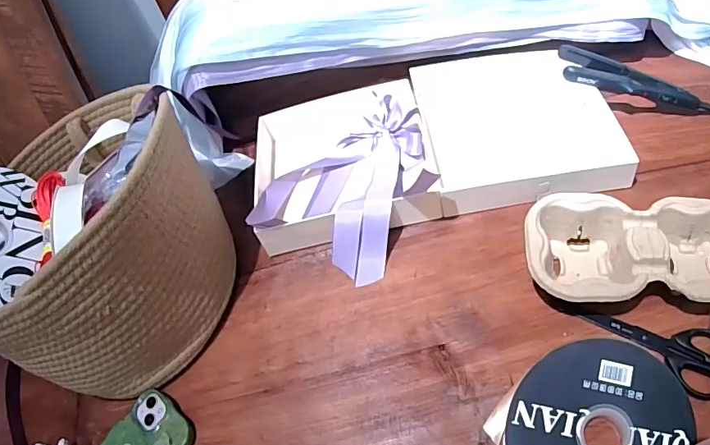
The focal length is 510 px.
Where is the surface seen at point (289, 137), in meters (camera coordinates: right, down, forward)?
(-0.080, -0.105, 0.610)

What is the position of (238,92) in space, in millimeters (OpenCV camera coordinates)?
(-141, -161, 591)

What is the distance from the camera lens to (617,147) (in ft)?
1.488

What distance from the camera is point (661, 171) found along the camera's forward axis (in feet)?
1.551

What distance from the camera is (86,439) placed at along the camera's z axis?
0.444m

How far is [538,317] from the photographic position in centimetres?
40.8

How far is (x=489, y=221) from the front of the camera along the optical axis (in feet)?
1.561

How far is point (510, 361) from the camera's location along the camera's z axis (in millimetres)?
389

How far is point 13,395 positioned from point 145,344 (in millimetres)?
271

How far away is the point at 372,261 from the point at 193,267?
16.4 cm

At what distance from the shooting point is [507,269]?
0.439 meters

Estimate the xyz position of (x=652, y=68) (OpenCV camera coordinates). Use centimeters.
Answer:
(39.4, -23.4, 59.0)

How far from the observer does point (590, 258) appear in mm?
425

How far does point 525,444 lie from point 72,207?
408 mm

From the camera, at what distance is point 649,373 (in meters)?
0.328

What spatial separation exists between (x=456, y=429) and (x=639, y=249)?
21.6cm

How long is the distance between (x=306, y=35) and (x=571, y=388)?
1.426 feet
